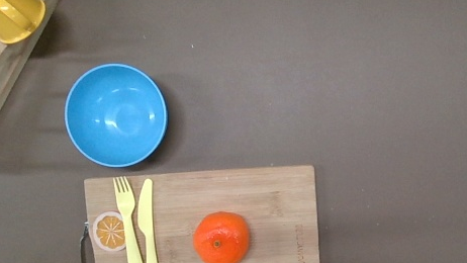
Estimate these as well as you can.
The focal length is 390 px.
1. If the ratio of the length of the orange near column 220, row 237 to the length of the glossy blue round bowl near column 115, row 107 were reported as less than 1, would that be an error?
No.
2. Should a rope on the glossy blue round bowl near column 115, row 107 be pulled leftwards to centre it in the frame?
No.
